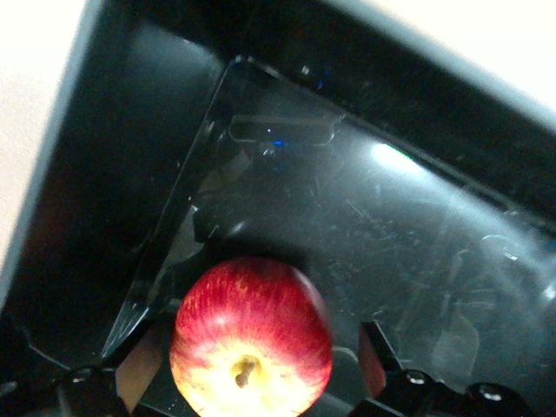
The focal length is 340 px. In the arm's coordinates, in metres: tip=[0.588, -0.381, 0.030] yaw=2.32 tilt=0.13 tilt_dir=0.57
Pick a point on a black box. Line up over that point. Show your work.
Black box: at (391, 218)
Where the gripper would land: (259, 339)
Error right in the picture ≈ 0.071 m
Error up in the picture ≈ 0.051 m
Picture right, in the arm's axes = (cos(yaw), sin(yaw)) = (cos(2.32), sin(2.32)) = (-0.681, 0.732)
Picture up, in the arm's axes = (-sin(yaw), cos(yaw)) = (-0.732, -0.681)
Move = error right · picture right + error up · picture up = 0.071 · (-0.681, 0.732) + 0.051 · (-0.732, -0.681) = (-0.086, 0.017) m
Goal = tip + move = (0.588, -0.381) + (-0.086, 0.017) = (0.502, -0.364) m
Distance to move = √((-0.086)² + 0.017²) = 0.088 m
Already lined up (within 0.02 m)? 0.088 ≥ 0.02, so no
